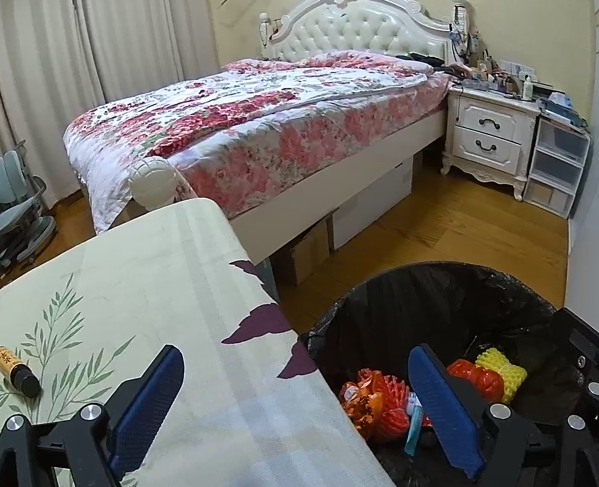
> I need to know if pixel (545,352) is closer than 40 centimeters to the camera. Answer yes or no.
Yes
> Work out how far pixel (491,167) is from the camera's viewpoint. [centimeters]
143.6 centimeters
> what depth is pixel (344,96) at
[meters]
0.900 meters
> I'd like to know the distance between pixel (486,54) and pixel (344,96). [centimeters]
134.9 centimeters
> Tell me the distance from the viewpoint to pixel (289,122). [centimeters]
73.3 centimeters
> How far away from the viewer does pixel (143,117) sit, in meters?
0.977 meters
